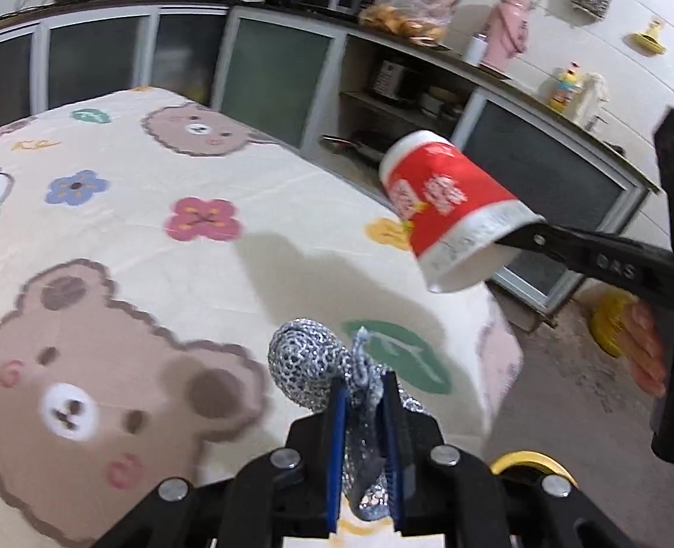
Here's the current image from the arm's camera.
Q: Which is the more distant of the spot at pixel column 323, row 252 and the spot at pixel column 289, row 544?
A: spot at pixel column 323, row 252
Q: Say which is nearer to the lens: the spot at pixel column 115, row 152 or the spot at pixel column 351, row 113.
A: spot at pixel column 115, row 152
Q: What's the camera's distance to the spot at pixel column 423, row 395? (in millimeters) Number only.
A: 263
Q: Is the spot at pixel column 311, row 374 nearer the camera than the spot at pixel column 263, row 202, or is it the reverse?
A: spot at pixel column 311, row 374
Q: Estimate how far the spot at pixel column 263, row 202 lies from the spot at pixel column 311, row 374 in the physical scene. (in millimeters) Number only.
A: 304
